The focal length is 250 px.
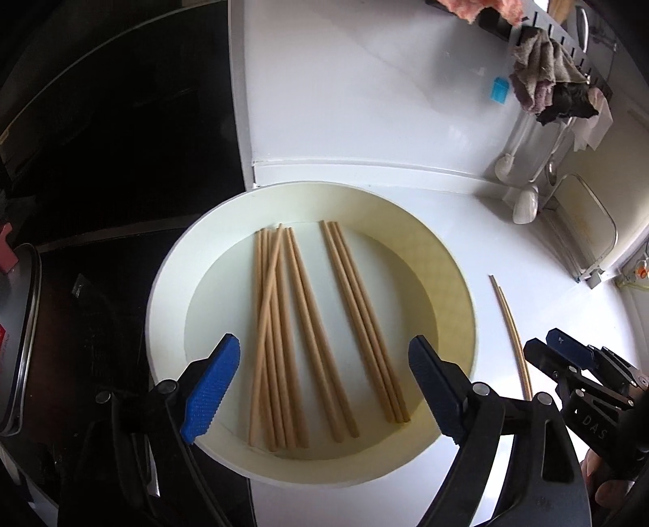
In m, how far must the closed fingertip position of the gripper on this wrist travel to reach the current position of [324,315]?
0.110

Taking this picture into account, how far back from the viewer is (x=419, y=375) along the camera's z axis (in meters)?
0.097

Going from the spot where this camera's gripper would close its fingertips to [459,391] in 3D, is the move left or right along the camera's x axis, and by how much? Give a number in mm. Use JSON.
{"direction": "right", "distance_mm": 47}

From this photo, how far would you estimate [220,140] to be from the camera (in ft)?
0.780

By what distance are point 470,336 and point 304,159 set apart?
1.099ft

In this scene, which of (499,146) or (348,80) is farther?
(499,146)

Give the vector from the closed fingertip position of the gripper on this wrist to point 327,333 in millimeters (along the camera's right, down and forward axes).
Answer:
(3, 23, 100)

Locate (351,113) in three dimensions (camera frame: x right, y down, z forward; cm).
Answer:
(3.9, -22.9, 30.7)

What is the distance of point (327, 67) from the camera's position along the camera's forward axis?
24.4 cm

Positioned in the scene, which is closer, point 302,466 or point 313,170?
point 302,466

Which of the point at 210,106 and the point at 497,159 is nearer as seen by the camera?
the point at 210,106

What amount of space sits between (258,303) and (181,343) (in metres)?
0.088

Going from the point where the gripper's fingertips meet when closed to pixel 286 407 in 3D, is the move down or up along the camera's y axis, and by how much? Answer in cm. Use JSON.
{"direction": "down", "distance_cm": 7.9}

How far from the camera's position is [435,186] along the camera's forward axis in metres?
0.419

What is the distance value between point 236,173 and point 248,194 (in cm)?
5.8

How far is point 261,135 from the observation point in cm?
32.0

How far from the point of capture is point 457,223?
0.378 metres

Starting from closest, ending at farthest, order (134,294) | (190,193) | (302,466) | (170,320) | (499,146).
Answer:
(302,466)
(170,320)
(134,294)
(190,193)
(499,146)

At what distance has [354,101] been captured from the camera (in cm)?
29.1

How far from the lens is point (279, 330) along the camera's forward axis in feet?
0.731

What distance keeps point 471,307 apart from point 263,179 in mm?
343

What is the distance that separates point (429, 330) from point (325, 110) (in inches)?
12.39

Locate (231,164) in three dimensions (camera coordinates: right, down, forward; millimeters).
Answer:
(-113, -130, 268)

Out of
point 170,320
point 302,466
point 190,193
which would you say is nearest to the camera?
point 302,466

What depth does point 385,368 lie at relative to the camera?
8.35 inches

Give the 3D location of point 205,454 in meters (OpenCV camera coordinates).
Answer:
(-0.113, 0.174, 0.169)

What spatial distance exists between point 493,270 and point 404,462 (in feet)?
1.061
